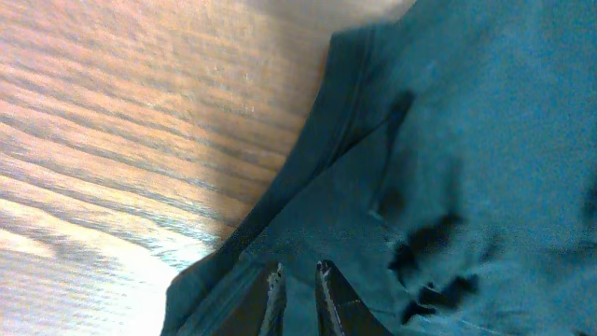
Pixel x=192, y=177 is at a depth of 5.8 inches.
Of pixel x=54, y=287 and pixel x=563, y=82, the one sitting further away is pixel x=563, y=82.
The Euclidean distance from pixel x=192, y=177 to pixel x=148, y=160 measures 0.9 inches.
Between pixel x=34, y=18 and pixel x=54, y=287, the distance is 4.9 inches.
